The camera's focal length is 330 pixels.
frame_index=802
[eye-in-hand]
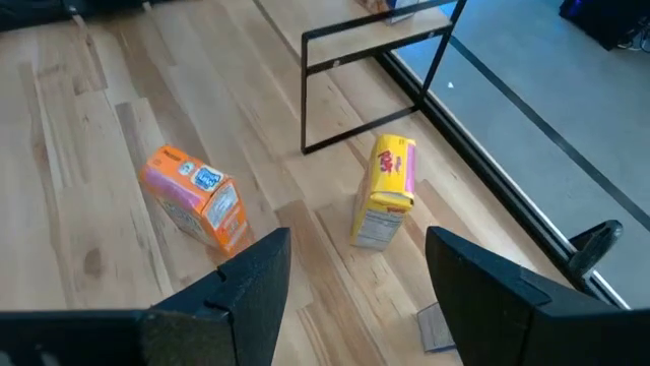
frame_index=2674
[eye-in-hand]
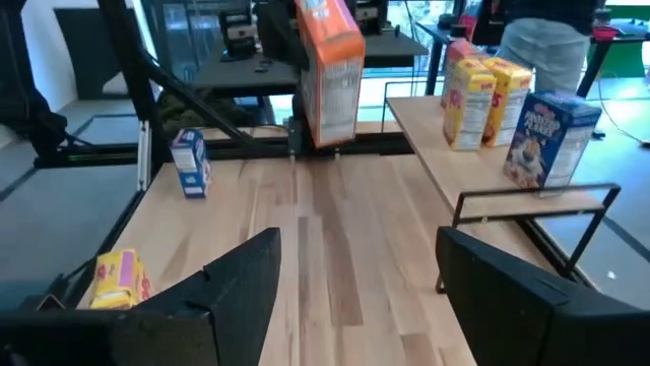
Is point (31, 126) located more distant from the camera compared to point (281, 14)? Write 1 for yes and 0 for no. 1
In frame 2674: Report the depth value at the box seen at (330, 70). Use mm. 285 mm
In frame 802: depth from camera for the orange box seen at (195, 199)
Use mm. 270 mm
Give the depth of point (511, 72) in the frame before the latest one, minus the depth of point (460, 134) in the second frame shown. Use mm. 1457 mm
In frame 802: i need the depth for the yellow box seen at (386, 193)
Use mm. 288 mm
